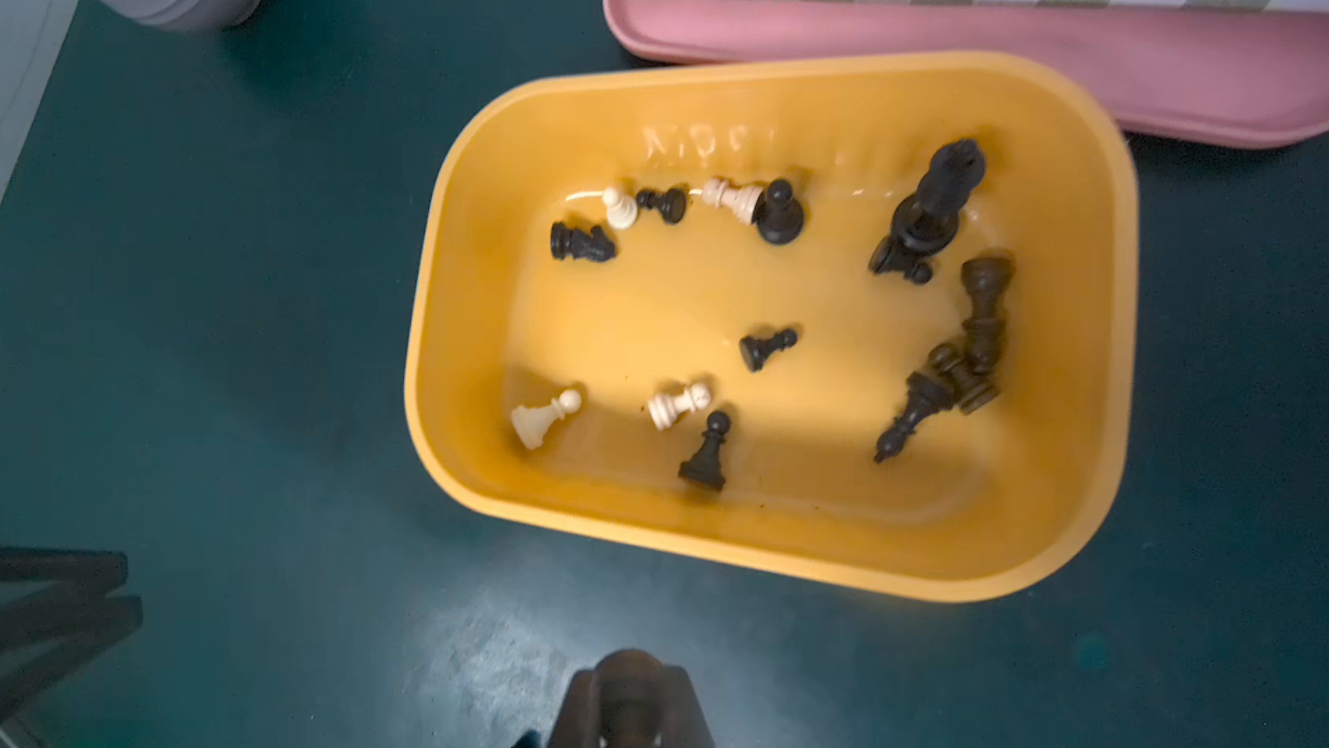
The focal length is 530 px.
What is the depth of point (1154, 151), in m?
0.195
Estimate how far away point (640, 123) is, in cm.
20.7
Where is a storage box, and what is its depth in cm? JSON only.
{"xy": [454, 308], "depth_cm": 21.6}
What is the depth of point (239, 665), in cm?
27.9
